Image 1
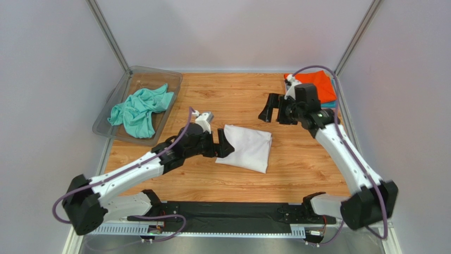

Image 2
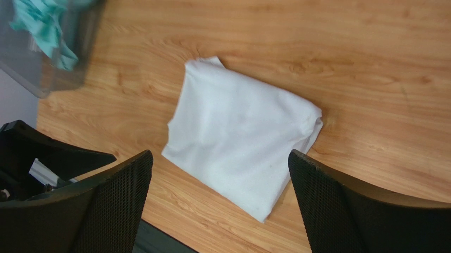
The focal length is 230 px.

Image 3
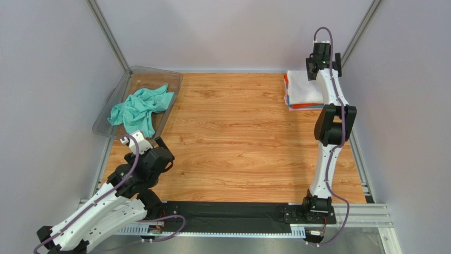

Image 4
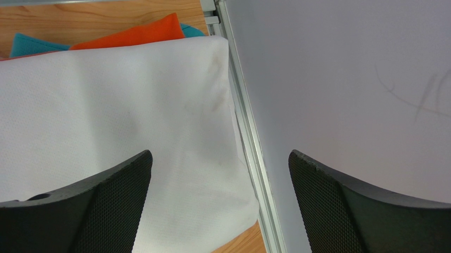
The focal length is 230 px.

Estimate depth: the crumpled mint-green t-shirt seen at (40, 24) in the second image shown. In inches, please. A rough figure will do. Approximately 20in.
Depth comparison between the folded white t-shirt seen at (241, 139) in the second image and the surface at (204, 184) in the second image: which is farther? The surface at (204, 184) in the second image, it's more distant.
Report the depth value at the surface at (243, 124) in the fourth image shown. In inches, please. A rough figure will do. Roughly 14in from the viewpoint.
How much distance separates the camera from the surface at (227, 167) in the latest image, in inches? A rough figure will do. Roughly 8in from the viewpoint.
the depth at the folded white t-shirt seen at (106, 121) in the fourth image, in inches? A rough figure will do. The depth is 7in.
